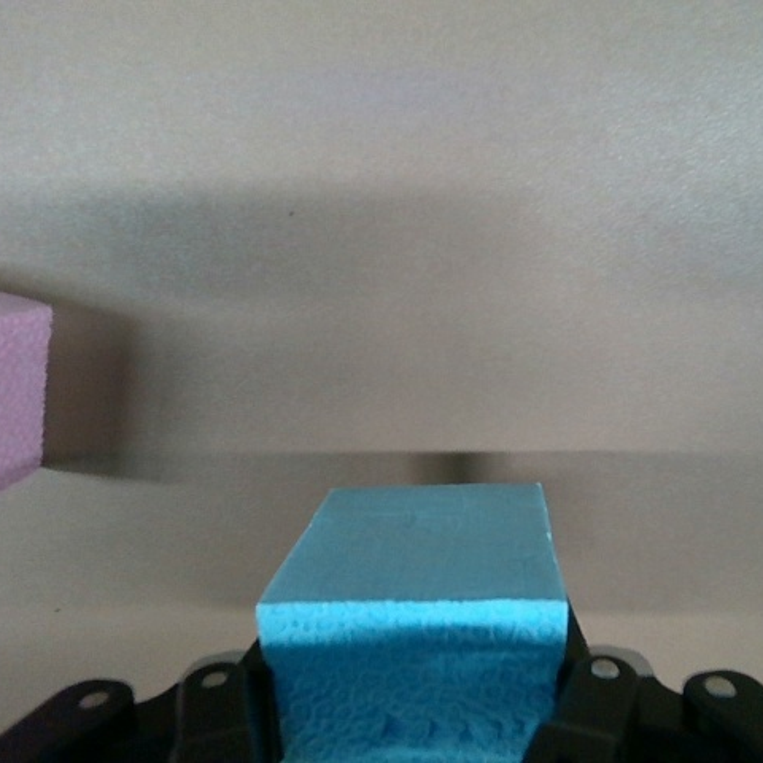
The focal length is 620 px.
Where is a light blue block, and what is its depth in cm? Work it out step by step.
Position in the image: (414, 611)
Edge pixels: (258, 623), (566, 623)
Size in pixels = 566 − 258 = 308 px
Real size ≈ 5.7 cm
Depth = focal length × real size / size in pixels = 620 × 5.7 / 308 = 11.5 cm
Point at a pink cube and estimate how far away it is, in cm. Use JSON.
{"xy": [5, 329], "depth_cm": 18.1}
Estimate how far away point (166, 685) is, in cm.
23.3
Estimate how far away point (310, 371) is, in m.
0.198
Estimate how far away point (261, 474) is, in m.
0.209
